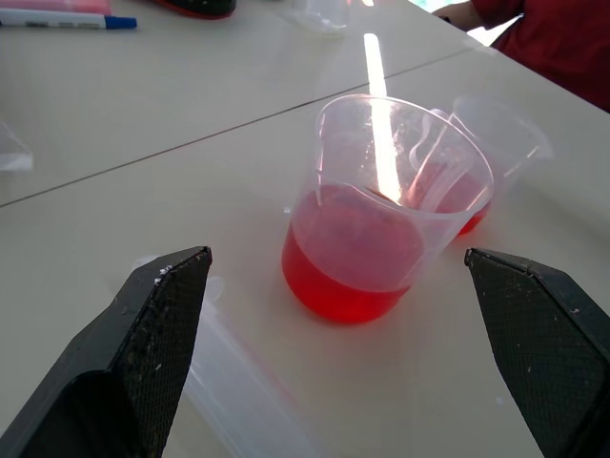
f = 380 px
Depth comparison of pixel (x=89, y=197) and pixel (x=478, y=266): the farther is pixel (x=89, y=197).
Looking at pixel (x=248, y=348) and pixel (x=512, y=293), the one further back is pixel (x=248, y=348).
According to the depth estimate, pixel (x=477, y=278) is 9.9 cm from the camera.
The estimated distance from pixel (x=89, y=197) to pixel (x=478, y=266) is 23.7 cm.
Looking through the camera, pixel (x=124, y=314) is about 6.3 cm away.
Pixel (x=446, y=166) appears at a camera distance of 21.4 cm.
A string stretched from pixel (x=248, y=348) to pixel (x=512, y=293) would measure 14.9 cm.
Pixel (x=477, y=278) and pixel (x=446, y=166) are 13.0 cm apart.
